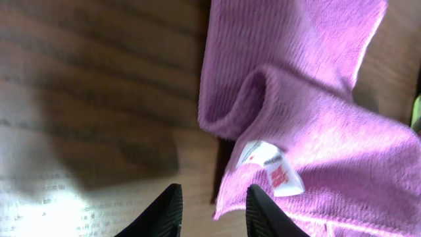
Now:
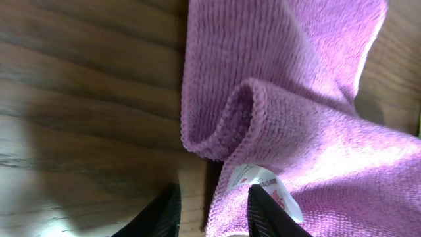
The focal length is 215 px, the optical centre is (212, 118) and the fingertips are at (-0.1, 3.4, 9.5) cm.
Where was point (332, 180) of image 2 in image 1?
[329, 162]
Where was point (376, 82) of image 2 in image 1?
[373, 75]
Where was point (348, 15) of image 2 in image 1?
[351, 11]
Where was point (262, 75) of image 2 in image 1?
[273, 62]
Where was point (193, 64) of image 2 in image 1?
[213, 51]
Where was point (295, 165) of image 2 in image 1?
[299, 144]
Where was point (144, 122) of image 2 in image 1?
[166, 101]
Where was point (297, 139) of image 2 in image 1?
[301, 120]
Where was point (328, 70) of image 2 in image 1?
[331, 61]
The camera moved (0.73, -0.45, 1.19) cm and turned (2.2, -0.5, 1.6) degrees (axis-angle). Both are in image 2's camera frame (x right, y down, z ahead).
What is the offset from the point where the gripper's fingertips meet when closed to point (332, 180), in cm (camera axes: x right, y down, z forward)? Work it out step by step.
Same point in image 1: (329, 162)
Lens distortion: small, but the shift is too small to rely on once the turn is undone
Depth by eye ~ 12.0 cm
Right of the camera = (x - centre x) * depth / focal length = (332 - 212) * 12.0 / 215 = 6.7 cm
Down from the camera = (y - centre y) * depth / focal length = (180 - 118) * 12.0 / 215 = 3.5 cm
From the fingertips = (right, down, depth) - fingertips = (6.7, 3.5, 12.0) - (-0.1, 3.4, 9.5) = (6.8, 0.1, 2.5) cm
Between the fingers? no
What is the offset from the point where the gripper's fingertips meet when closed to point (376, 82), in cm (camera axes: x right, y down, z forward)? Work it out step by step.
Same point in image 1: (373, 75)
Lens distortion: small
With the camera's turn undone = (373, 75) rotated by (-2.2, 0.5, -1.6) degrees = (374, 79)
Shift in y = 79 - 82 = -3 px, too small to triangulate
Depth by eye ~ 16.4 cm
Right of the camera ~ 12.7 cm
Down from the camera ~ -2.8 cm
From the fingertips = (right, down, depth) - fingertips = (12.7, -2.8, 16.4) - (-0.1, 3.4, 9.5) = (12.8, -6.2, 6.9) cm
Between the fingers? no
